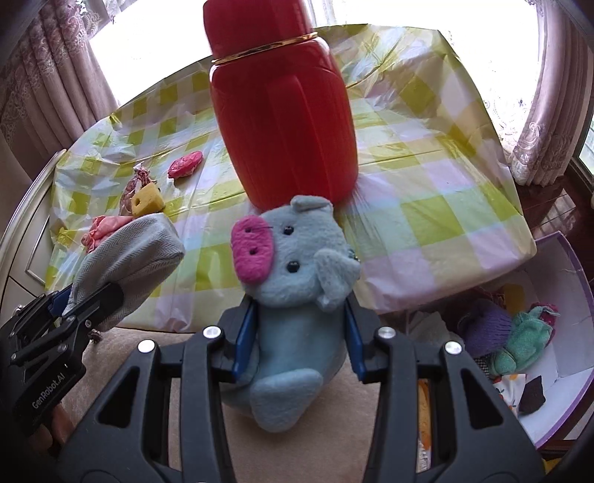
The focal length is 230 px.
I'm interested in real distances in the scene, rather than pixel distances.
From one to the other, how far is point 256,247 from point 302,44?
0.15 m

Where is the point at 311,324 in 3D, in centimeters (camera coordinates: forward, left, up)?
(9.3, -0.5, -4.0)

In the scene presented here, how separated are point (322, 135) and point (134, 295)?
7.17 inches

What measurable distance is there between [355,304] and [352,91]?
0.44 m

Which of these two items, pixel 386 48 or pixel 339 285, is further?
pixel 386 48

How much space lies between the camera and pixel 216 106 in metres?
0.17

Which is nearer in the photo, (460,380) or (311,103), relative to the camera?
(460,380)

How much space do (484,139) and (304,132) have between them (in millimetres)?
245

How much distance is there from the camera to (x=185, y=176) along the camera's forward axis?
355 millimetres

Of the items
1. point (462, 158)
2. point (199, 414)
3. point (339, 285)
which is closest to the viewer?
point (199, 414)

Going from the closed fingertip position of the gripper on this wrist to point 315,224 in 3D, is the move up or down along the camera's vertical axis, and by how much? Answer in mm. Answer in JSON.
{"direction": "up", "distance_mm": 40}

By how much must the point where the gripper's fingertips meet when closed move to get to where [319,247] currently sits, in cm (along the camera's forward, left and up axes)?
(-2.3, -0.8, 2.9)

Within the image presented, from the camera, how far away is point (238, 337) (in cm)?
7.8

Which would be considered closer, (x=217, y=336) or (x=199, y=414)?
(x=199, y=414)

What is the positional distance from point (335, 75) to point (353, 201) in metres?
0.13

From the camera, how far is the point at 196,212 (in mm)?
286

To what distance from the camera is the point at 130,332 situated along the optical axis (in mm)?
194

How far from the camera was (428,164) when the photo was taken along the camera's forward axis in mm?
247

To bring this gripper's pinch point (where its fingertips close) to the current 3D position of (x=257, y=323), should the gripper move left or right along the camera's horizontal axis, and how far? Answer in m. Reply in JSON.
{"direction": "left", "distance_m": 0.021}

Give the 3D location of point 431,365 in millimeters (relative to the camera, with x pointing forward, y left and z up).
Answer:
(61, -47, -48)

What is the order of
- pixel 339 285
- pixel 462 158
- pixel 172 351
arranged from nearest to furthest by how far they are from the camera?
1. pixel 172 351
2. pixel 339 285
3. pixel 462 158

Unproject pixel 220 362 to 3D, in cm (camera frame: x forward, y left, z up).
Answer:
(6.7, 2.8, -4.6)

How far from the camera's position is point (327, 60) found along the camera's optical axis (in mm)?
141

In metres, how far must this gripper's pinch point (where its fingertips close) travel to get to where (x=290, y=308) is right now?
0.03

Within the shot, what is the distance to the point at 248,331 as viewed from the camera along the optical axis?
8.6 centimetres

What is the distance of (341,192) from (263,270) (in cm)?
15.0

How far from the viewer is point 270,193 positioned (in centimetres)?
21.2
